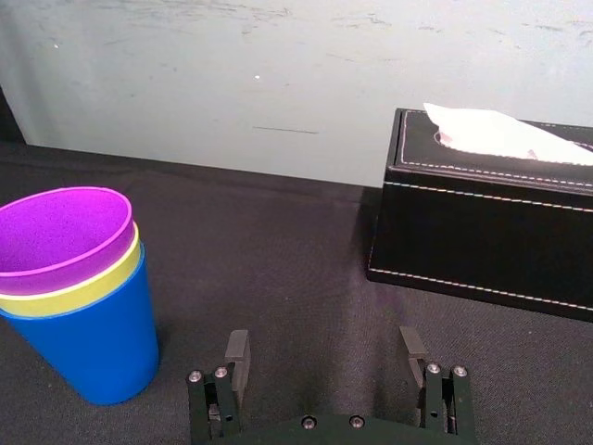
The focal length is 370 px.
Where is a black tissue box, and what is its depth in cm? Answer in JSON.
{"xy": [493, 229], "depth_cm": 22.9}
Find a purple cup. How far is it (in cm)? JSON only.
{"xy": [62, 235], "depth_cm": 18.3}
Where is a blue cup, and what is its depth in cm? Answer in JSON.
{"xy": [102, 347], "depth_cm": 16.3}
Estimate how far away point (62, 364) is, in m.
0.165
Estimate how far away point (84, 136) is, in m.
0.789
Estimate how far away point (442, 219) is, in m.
0.235
